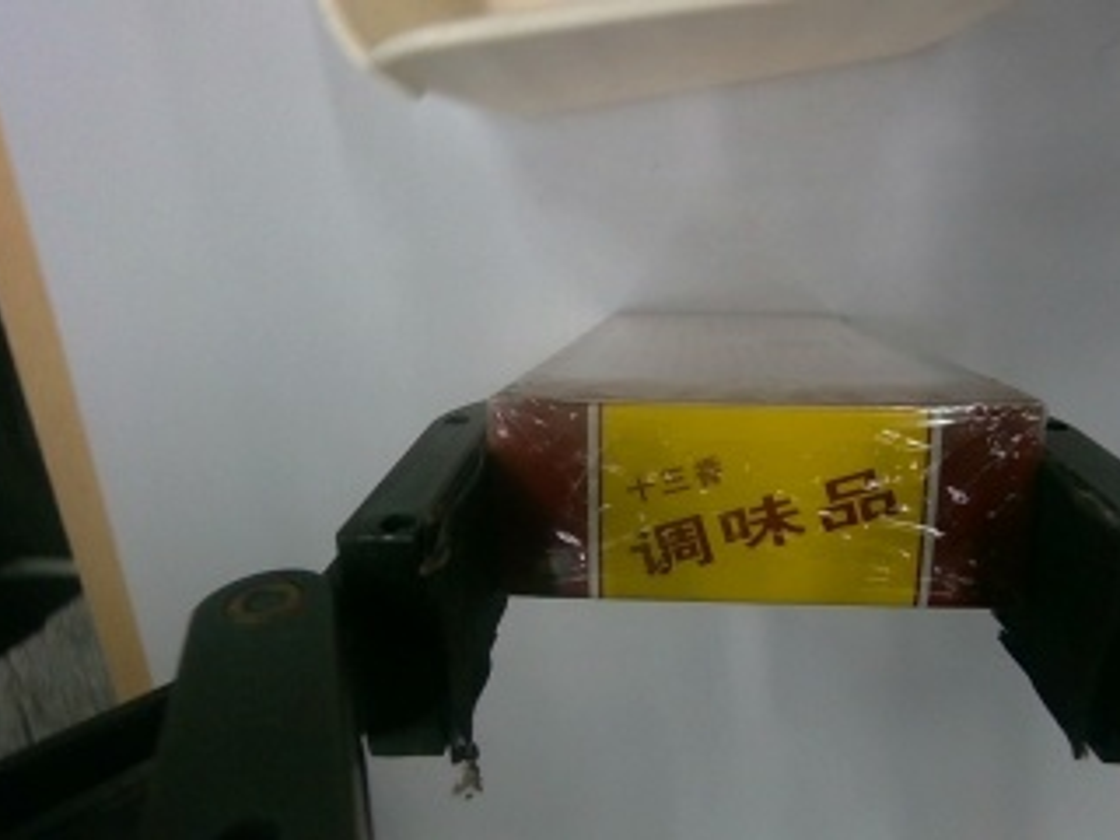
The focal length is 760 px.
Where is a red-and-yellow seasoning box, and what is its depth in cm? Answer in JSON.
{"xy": [754, 460], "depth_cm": 7.1}
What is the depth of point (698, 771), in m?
0.23
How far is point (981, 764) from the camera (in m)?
0.22
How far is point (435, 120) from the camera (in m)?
0.20
